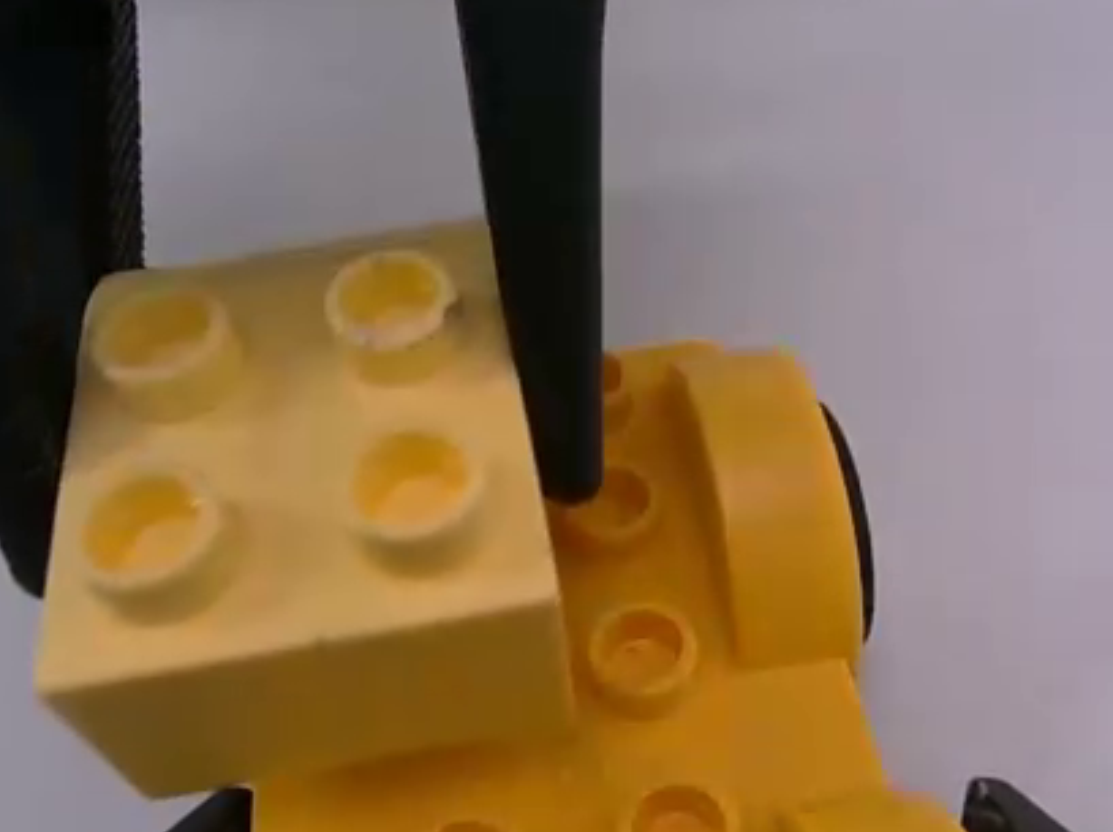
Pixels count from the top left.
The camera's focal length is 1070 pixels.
Operator: What's the distance to the block @ (306, 566) from the camera position?
[A] 4.1 cm
[B] 6.9 cm
Robot: B
Operator: What does the block @ (306, 566) measure across?
[A] 1.3 cm
[B] 2.0 cm
[C] 5.0 cm
[D] 3.2 cm
Robot: D
